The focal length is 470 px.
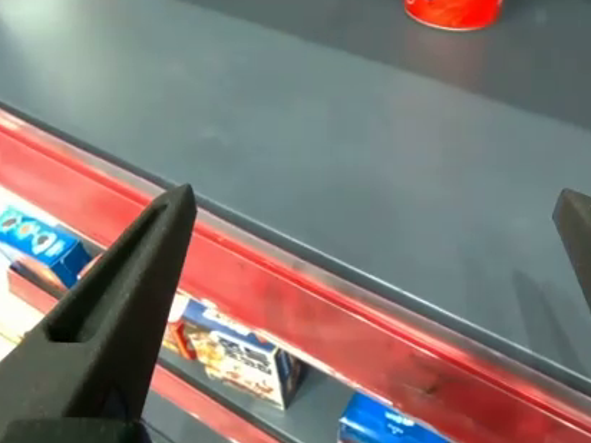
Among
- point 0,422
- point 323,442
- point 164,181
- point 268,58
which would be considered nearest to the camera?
point 0,422

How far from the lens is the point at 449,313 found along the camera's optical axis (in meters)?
0.160

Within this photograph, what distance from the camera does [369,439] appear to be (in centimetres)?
40.2

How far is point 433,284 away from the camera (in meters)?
0.167

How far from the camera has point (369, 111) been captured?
229mm

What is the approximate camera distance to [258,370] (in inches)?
18.56

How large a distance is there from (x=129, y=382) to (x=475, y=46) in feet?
0.821

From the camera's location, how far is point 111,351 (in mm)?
81

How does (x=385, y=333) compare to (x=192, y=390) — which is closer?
(x=385, y=333)

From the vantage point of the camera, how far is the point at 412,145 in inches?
8.37

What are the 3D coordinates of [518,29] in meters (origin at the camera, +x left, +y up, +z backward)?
(-0.132, 0.114, -0.263)

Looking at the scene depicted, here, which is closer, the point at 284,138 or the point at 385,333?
the point at 385,333

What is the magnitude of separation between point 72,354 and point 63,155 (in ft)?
0.553

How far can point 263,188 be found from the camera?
201 mm

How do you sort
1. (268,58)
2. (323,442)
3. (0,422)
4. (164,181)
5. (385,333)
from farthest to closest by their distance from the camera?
1. (323,442)
2. (268,58)
3. (164,181)
4. (385,333)
5. (0,422)

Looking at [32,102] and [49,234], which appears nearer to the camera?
[32,102]

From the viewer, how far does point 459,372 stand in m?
0.153

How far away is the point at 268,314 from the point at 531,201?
0.119 m

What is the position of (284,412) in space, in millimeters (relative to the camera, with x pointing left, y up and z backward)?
(11, -210, -521)

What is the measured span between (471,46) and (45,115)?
22.5 centimetres

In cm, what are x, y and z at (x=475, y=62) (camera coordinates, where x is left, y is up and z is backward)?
(-9.9, 8.8, -24.8)

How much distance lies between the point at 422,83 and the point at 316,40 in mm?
69

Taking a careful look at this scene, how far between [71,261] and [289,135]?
1.359 feet
